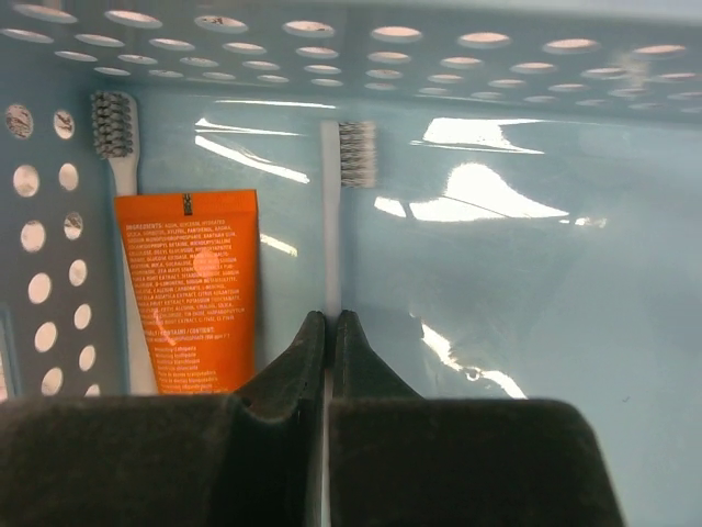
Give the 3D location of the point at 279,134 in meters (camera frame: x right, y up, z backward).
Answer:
(-0.024, 0.043, -0.140)

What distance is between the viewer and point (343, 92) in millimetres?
131

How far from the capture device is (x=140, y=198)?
0.448 ft

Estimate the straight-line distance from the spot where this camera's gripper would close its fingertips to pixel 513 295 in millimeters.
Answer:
65

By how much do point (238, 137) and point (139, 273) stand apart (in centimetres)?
5.4

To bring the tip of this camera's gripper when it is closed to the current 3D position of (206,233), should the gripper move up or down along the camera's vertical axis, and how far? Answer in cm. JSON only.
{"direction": "up", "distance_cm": 3.0}

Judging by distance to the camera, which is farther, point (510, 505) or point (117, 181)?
point (117, 181)

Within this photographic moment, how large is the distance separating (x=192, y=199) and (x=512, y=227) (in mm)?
108

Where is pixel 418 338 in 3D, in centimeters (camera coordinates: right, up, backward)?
(2.4, -2.7, -16.0)

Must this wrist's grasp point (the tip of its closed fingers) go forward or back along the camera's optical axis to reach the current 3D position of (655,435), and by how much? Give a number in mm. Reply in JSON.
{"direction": "forward", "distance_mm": 22}

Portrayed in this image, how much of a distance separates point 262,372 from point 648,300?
0.469 feet

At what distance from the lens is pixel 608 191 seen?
0.145m

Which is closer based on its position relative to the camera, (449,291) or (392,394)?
(392,394)

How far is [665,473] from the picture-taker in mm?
175

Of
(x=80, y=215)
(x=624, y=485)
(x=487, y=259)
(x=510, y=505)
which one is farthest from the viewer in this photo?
(x=624, y=485)

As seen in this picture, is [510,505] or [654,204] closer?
[510,505]

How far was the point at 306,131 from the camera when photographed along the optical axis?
140 millimetres

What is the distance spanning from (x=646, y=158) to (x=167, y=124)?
6.24 inches

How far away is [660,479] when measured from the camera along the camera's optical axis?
0.176 m

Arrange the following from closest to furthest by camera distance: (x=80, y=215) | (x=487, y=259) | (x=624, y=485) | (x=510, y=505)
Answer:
(x=510, y=505) → (x=80, y=215) → (x=487, y=259) → (x=624, y=485)

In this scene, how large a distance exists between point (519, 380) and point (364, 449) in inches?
5.92

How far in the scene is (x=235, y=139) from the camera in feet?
0.459

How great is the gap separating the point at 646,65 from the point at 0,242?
0.494 ft

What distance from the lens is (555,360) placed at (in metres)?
0.162

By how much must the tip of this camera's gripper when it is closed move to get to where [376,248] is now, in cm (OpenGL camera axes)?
(1.4, 2.6, -0.2)

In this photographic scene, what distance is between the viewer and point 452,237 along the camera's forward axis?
5.89 inches

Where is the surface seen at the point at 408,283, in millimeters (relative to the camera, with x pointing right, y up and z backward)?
(19, -6, -154)
